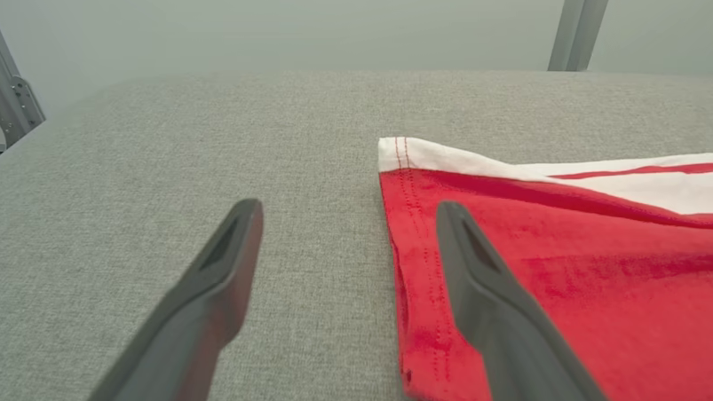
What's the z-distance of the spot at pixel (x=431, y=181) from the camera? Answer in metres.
about 0.238 metres
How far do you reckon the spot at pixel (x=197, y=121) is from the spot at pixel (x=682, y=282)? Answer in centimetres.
about 33.0 centimetres
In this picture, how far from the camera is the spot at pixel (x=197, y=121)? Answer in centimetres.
about 34.6 centimetres
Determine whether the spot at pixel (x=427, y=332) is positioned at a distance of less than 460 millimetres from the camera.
yes
